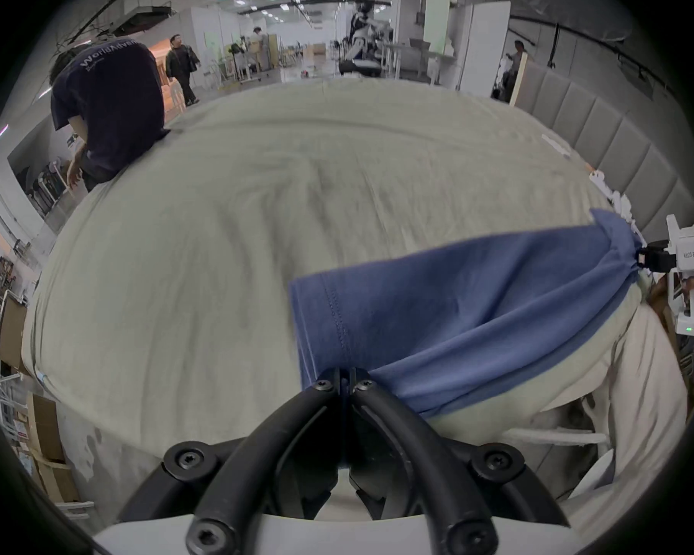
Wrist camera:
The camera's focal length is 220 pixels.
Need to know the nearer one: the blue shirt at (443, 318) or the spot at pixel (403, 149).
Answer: The blue shirt at (443, 318)
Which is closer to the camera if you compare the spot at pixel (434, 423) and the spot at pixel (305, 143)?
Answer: The spot at pixel (434, 423)
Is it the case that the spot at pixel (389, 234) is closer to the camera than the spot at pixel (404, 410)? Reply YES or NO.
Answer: NO
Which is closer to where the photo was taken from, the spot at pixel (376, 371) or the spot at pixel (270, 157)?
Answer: The spot at pixel (376, 371)
